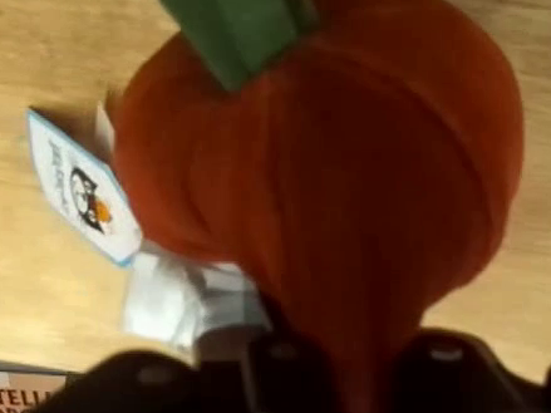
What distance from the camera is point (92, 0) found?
0.719 feet

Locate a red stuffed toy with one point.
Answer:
(359, 129)

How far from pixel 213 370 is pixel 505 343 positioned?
0.172m

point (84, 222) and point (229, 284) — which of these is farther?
point (84, 222)

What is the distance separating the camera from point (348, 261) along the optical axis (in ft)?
0.470

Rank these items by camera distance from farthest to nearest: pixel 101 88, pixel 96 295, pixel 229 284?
pixel 96 295 > pixel 101 88 > pixel 229 284

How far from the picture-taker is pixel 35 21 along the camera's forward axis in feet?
0.730

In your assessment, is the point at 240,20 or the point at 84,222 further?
the point at 84,222

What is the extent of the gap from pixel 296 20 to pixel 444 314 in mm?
138

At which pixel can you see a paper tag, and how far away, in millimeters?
[83, 192], 248 millimeters

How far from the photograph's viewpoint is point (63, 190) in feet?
0.823

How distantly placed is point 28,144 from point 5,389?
62.6 cm

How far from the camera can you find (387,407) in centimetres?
13.6

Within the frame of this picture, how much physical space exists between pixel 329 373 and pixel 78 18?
0.426 feet

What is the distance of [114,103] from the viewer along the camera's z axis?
0.777 feet

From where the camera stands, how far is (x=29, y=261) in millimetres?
272

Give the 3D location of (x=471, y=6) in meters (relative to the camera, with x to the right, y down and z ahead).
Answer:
(0.044, -0.046, 0.219)

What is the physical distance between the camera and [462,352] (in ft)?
0.440

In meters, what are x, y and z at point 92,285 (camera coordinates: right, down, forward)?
(-0.056, 0.024, 0.276)
